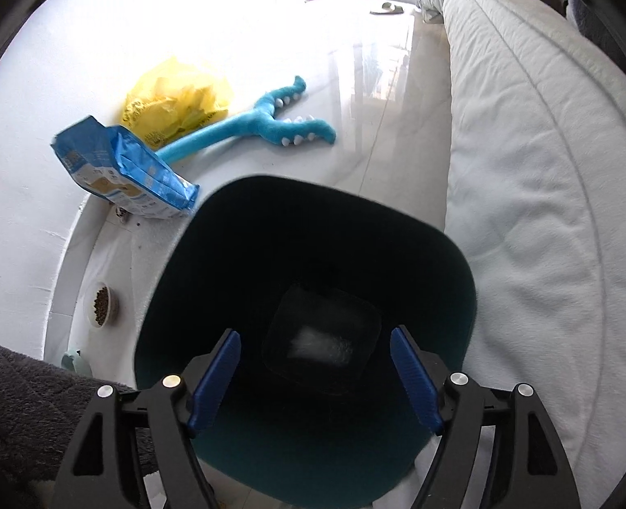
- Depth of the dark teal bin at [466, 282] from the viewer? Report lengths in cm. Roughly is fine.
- Approximately 14 cm.
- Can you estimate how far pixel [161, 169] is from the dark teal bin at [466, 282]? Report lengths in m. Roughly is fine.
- That's roughly 0.51 m.
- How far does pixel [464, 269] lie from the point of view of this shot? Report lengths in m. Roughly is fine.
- Somewhere near 0.14 m.
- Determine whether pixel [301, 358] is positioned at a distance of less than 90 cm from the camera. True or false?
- true
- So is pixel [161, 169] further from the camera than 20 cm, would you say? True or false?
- true
